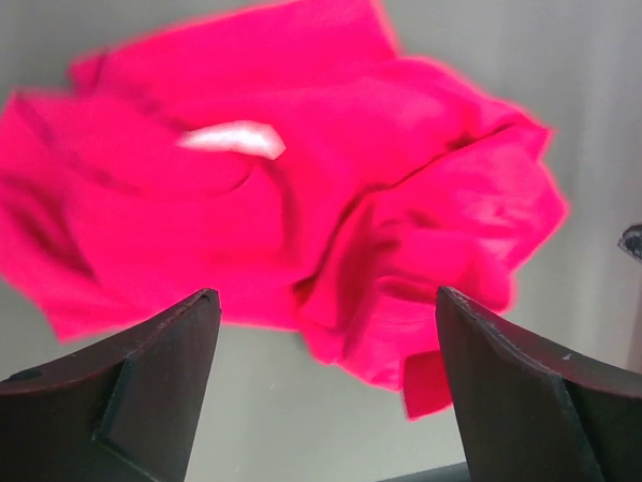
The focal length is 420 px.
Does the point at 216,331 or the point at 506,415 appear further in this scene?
the point at 216,331

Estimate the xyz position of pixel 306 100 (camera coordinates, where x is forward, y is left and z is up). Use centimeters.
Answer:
(22.1, 0.8, 7.4)

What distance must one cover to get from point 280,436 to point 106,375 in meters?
0.250

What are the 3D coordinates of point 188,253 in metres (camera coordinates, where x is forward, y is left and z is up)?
(0.218, 0.069, -0.007)

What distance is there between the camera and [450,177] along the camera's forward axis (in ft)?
0.985

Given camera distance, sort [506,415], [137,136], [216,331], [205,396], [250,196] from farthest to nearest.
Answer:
[205,396]
[250,196]
[137,136]
[216,331]
[506,415]

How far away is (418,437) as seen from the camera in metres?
0.351

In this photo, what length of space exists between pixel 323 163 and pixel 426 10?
16.1 cm

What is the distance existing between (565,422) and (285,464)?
0.910ft

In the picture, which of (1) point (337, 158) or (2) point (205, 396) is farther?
(2) point (205, 396)

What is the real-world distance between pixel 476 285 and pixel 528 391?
0.167m

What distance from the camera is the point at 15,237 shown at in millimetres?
189

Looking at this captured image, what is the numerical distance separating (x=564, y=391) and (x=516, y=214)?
0.278 m

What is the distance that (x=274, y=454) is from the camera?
0.296 metres

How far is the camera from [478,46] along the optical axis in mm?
320

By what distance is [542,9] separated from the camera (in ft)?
1.121

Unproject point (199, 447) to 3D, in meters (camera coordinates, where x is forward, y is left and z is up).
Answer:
(0.272, 0.080, -0.135)

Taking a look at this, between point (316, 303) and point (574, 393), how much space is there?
0.190 metres

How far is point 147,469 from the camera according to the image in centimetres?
9.1

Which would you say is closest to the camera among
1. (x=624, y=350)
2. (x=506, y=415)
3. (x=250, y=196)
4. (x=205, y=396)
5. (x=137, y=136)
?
(x=506, y=415)

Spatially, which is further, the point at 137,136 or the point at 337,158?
the point at 337,158

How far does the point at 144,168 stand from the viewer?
197 mm

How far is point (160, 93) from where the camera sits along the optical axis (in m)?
0.217
